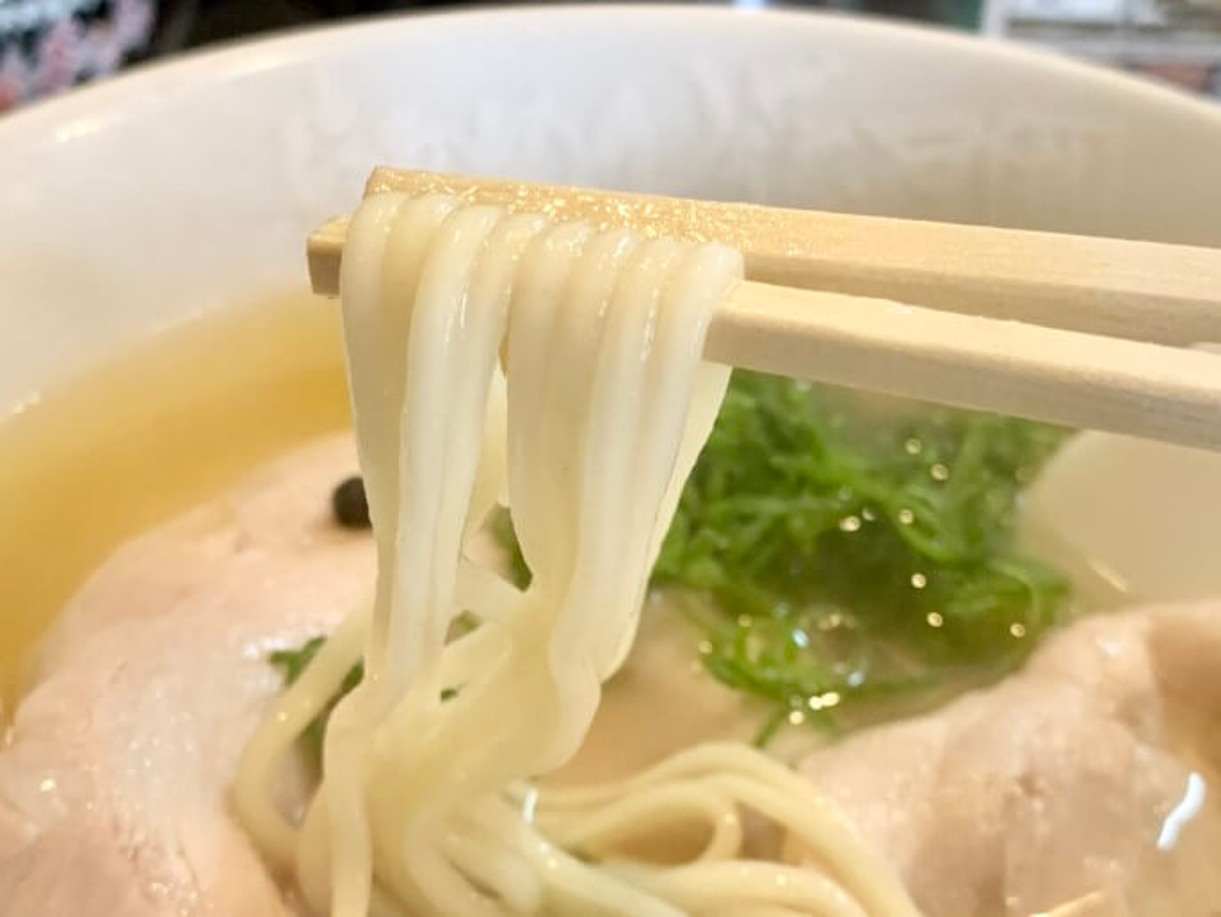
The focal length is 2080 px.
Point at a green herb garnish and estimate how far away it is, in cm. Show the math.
Pixel: (844, 552)
Endpoints: (273, 659), (1015, 520)
Span in the image = sqrt((1015 - 273)^2 + (659 - 520)^2) = 755 px
True span: about 8.5 cm
Distance from the camera = focal length * true span / span in the image = 2080 * 8.5 / 755 = 23.4 cm
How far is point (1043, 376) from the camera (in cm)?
15.9
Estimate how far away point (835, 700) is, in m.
0.223
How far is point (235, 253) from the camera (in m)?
0.272
